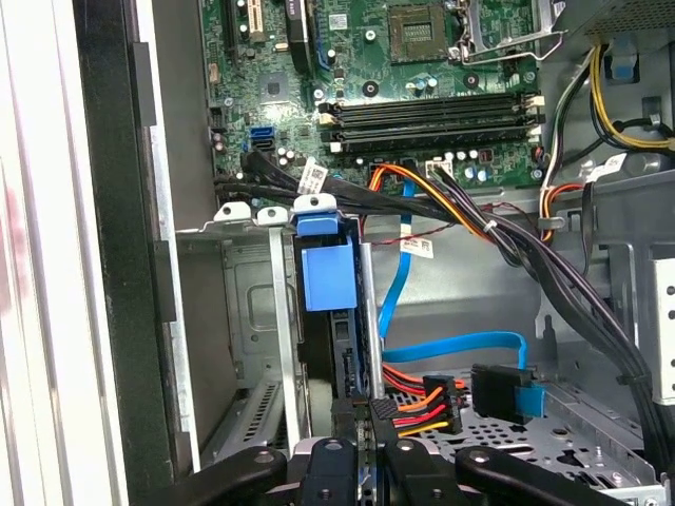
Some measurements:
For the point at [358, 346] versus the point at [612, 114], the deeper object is the point at [612, 114].
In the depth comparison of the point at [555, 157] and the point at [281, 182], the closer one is the point at [281, 182].
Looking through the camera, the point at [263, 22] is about 299 mm away.
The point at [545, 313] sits 274 mm from the camera.
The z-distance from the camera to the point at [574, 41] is 287 mm.
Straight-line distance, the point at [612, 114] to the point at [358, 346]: 288 mm.
